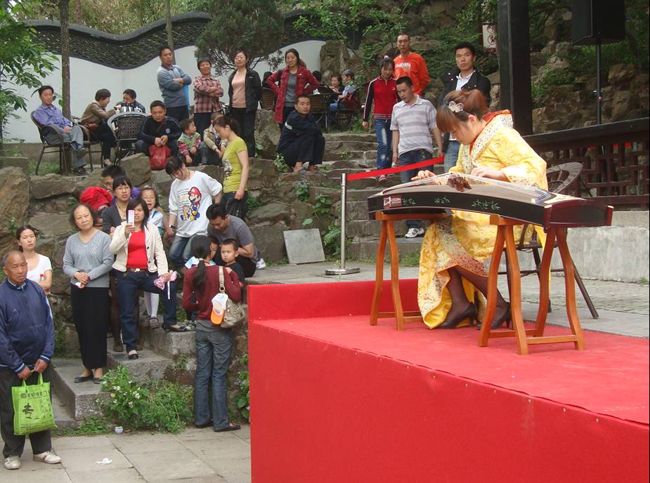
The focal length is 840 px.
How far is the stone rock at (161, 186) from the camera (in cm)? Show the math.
Edges: (163, 170), (163, 197)
True size: about 33.4 cm
Size in pixels = 197 - 170 = 27 px
Distance from the camera = focal length * true size / size in pixels = 840 * 33.4 / 27 = 1039.1 cm
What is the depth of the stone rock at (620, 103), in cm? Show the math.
Edges: (622, 90), (622, 119)
True size: about 26.5 cm
Size in pixels = 119 - 90 = 29 px
Distance from the camera = focal length * true size / size in pixels = 840 * 26.5 / 29 = 767.6 cm
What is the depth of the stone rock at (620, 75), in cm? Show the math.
Edges: (606, 79), (638, 70)
True size: about 30.7 cm
Size in pixels = sqrt((638 - 606)^2 + (79 - 70)^2) = 33 px
Distance from the camera = focal length * true size / size in pixels = 840 * 30.7 / 33 = 781.5 cm
